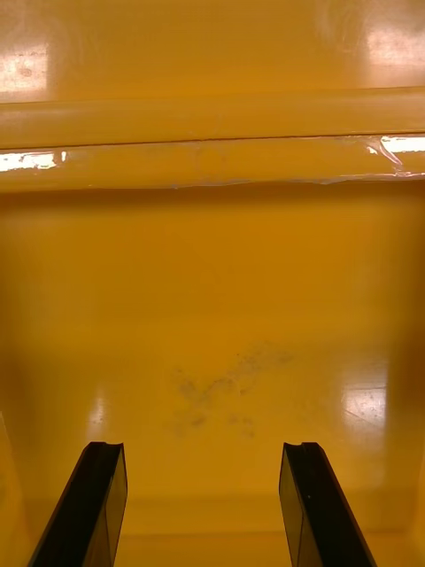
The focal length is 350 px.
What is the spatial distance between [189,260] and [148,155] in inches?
3.44

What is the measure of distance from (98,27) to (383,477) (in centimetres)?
34.4

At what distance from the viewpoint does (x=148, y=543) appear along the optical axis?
27.4 cm

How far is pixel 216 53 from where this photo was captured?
0.175 m

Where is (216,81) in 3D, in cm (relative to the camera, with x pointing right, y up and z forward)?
(0.6, 10.4, 17.9)

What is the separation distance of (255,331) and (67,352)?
12.2cm

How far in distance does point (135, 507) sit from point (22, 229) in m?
0.222

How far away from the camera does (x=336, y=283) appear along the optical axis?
8.44 inches

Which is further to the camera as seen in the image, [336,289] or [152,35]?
[336,289]

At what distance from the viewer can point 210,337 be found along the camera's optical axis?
0.736 ft

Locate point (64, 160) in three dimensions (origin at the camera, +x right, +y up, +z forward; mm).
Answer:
(-52, 46, 129)

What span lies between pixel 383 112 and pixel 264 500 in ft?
0.885

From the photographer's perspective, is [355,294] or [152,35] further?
[355,294]

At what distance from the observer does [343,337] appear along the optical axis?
225 mm

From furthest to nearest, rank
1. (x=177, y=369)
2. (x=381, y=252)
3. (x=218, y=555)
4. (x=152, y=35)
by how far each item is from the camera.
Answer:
(x=218, y=555), (x=177, y=369), (x=381, y=252), (x=152, y=35)

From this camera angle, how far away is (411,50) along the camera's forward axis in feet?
0.577

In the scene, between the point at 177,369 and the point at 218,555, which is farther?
the point at 218,555

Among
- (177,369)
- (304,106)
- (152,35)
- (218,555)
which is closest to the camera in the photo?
(304,106)

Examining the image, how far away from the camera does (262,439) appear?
24.9 centimetres

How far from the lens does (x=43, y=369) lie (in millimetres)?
231

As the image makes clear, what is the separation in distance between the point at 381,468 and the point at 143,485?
178 mm

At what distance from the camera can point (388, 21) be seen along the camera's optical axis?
17.2 centimetres

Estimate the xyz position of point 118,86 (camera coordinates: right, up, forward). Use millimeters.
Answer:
(-45, 102, 180)
